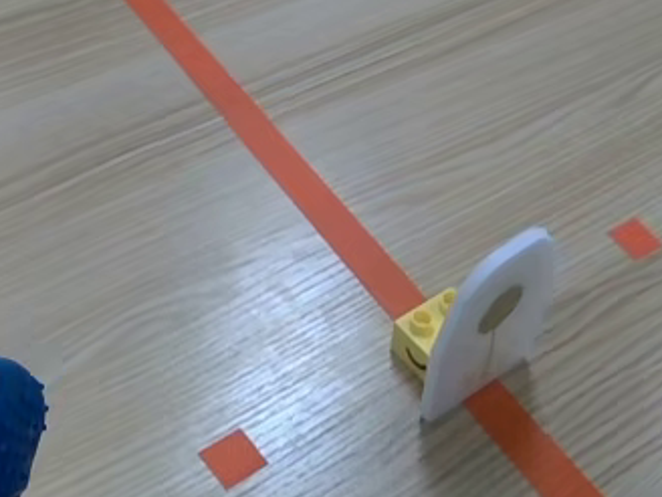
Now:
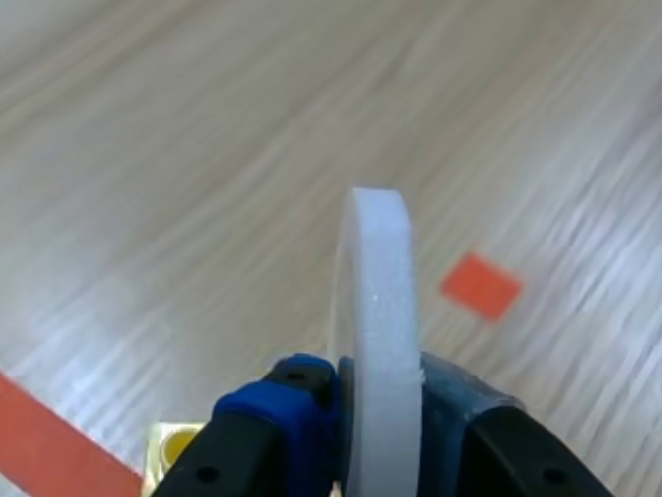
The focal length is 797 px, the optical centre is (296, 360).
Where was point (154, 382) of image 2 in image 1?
[427, 235]
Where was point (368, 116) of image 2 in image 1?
[602, 120]
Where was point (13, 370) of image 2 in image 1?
[352, 208]
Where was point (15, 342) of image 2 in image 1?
[357, 194]
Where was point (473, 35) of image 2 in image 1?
out of view
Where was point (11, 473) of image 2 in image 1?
[342, 257]
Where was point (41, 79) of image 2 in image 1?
[402, 49]
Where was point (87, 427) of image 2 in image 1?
[386, 247]
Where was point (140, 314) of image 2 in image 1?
[429, 198]
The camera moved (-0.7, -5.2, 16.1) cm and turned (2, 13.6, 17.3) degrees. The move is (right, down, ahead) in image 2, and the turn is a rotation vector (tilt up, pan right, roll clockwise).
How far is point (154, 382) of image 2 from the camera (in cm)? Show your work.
Same point in image 1: (427, 235)
Lens distortion: small
Without the rotation = (427, 235) rotated by (-2, -13.6, -17.3) degrees = (201, 259)
Shift in y = 259 - 382 = -123 px
Pixels from centre = 259 - 360 = -101 px
Depth = (focal length * move down - pixels from centre * move ahead) / shift = (797 * (-5.2) - (-101) * 16.1) / (-123) = (-4144.4 - (-1626.1)) / (-123) = -2518.3 / (-123) = 20.5 cm
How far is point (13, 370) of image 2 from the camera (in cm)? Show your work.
Same point in image 1: (352, 208)
Lens distortion: small
Without the rotation = (352, 208) rotated by (-2, -13.6, -17.3) degrees = (120, 253)
Shift in y = 253 - 370 = -117 px
Pixels from centre = 253 - 360 = -107 px
Depth = (focal length * move down - pixels from centre * move ahead) / shift = (797 * (-5.2) - (-107) * 16.1) / (-117) = (-4144.4 - (-1722.7)) / (-117) = -2421.7 / (-117) = 20.7 cm
